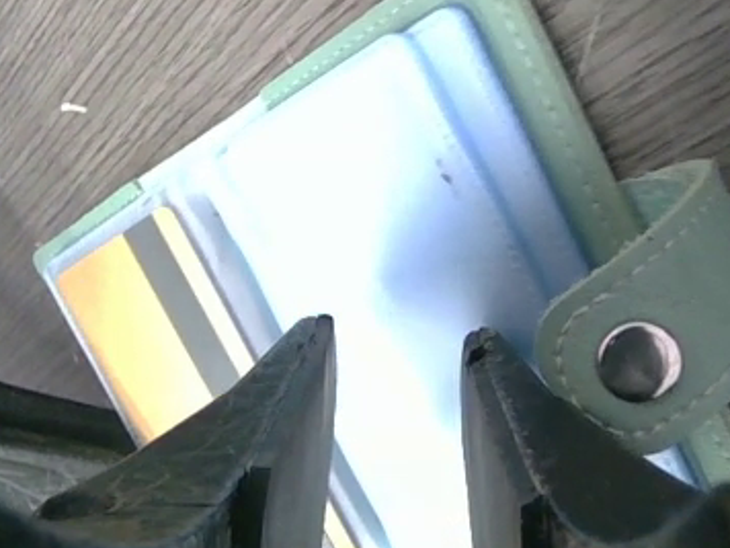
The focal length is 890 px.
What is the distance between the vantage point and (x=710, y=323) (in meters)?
0.110

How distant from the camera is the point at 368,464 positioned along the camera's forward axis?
177mm

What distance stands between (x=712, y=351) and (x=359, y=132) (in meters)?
0.068

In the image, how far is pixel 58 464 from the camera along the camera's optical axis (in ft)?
0.691

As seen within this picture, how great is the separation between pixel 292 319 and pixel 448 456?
40 millimetres

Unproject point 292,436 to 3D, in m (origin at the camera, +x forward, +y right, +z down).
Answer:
(0.100, -0.008, 0.018)

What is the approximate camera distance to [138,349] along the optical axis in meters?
0.209

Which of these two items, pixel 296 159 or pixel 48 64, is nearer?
pixel 296 159

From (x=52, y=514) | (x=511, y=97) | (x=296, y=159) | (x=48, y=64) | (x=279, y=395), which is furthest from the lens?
(x=48, y=64)

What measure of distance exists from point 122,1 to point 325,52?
5.7cm

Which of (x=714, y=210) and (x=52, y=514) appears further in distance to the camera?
(x=714, y=210)

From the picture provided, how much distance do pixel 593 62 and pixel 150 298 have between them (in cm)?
11.5

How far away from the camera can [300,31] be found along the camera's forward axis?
0.157 m

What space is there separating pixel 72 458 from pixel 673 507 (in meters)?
0.169

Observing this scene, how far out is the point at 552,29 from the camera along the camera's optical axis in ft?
0.418

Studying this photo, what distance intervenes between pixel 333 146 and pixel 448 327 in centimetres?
3.7

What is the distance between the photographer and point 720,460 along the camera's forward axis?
0.436ft

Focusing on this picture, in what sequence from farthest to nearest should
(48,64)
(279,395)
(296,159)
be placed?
(48,64), (296,159), (279,395)

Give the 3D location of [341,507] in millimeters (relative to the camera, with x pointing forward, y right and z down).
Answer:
(185, -5, 48)

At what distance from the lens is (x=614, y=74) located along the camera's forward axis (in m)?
0.124

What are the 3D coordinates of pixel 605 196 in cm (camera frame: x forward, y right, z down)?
(12.9, 3.6, -1.2)

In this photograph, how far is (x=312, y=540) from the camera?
119mm

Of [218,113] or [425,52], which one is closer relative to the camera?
[425,52]
